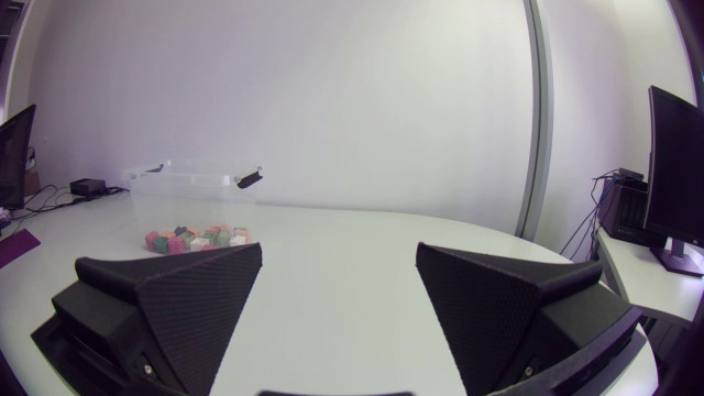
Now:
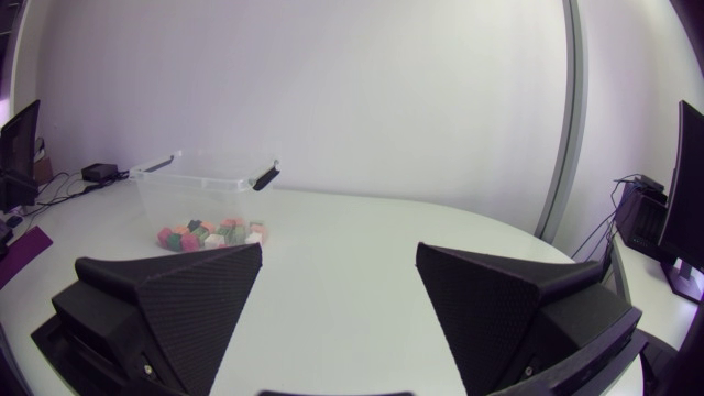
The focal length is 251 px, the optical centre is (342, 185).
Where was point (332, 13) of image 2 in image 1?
[312, 36]
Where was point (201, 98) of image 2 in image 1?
[188, 116]
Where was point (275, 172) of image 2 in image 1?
[258, 176]
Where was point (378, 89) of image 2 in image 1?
[354, 106]
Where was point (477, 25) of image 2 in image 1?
[446, 42]
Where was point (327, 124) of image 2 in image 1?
[306, 140]
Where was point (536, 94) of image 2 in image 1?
[505, 102]
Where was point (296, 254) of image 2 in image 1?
[278, 256]
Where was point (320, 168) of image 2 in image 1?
[301, 183]
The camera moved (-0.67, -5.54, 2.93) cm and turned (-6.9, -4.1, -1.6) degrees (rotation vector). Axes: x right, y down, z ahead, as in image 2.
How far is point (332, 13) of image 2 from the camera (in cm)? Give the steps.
Match in image 1: (312, 36)
Lens distortion: too large to triangulate
Estimated depth ≈ 61.1 cm
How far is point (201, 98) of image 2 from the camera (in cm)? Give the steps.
Match in image 1: (188, 116)
Lens distortion: too large to triangulate
Estimated depth ≈ 72.5 cm
